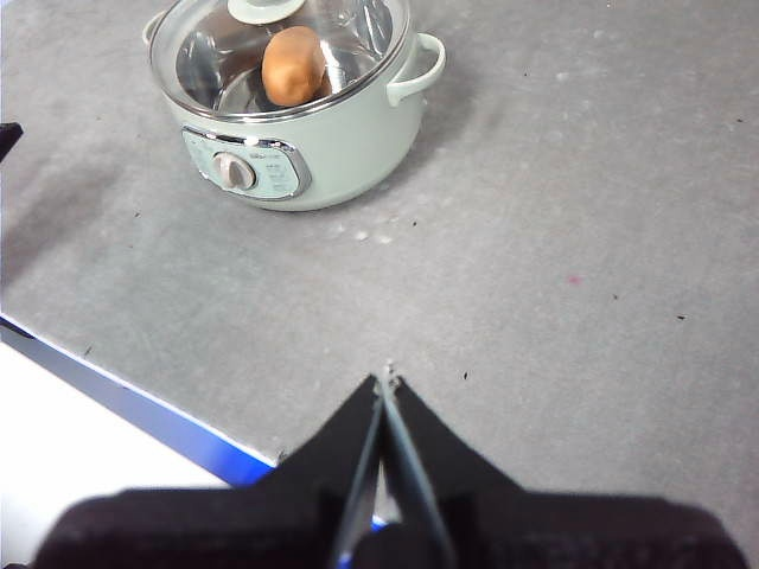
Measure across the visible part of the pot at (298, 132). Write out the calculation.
Physical size ≈ 23.4 cm
Edge pixels: (168, 106), (425, 106)
Size in the image = 425 - 168 = 257 px
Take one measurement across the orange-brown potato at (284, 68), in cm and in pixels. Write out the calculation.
Physical size ≈ 6.5 cm
Edge pixels: (261, 74), (324, 59)
Size in the image = √((324 - 261)² + (74 - 59)²) = 65 px
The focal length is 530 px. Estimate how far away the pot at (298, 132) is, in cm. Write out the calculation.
Distance from the camera = focal length × physical size / size in the image = 530 × 23.4 / 257 = 48.3 cm
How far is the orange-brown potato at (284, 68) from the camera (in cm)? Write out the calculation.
Distance from the camera = focal length × physical size / size in the image = 530 × 6.5 / 65 = 53.0 cm
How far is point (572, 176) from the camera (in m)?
0.53
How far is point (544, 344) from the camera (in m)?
0.45
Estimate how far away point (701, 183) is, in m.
0.51
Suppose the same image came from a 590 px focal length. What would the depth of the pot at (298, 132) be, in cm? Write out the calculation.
Distance from the camera = focal length × physical size / size in the image = 590 × 23.4 / 257 = 53.7 cm
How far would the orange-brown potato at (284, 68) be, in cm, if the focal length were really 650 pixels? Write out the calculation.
Distance from the camera = focal length × physical size / size in the image = 650 × 6.5 / 65 = 65.0 cm
